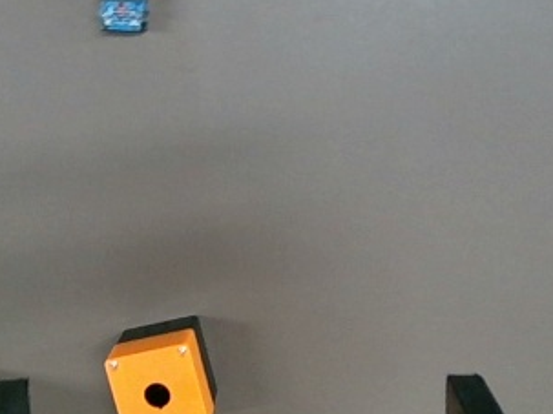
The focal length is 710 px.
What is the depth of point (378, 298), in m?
0.63
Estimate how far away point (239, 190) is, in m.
0.62
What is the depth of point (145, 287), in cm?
63.7
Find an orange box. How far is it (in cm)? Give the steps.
Pixel: (157, 365)
Opposite edges: (111, 394), (209, 370)
Span in pixels = √((209 − 111)² + (394 − 370)²) = 101 px
True span ≈ 8.3 cm
Distance = focal length × true span ÷ span in pixels = 710 × 8.3 ÷ 101 = 58.3 cm
